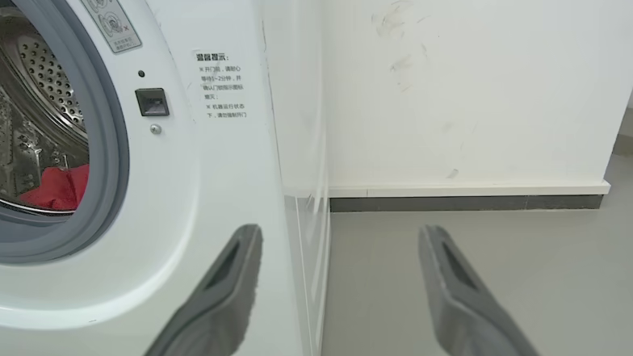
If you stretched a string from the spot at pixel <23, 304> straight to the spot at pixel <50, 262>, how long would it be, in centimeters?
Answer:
Close to 8.6 cm.
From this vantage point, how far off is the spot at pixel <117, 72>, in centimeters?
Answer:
Roughly 32.6 cm.
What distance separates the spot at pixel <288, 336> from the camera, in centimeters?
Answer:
The spot at pixel <288, 336> sits about 42.8 cm away.
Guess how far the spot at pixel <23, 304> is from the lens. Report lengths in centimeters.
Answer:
46.5 cm.
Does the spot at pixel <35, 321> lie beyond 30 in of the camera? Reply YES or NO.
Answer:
NO
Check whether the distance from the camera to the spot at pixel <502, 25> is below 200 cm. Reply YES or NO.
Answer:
YES
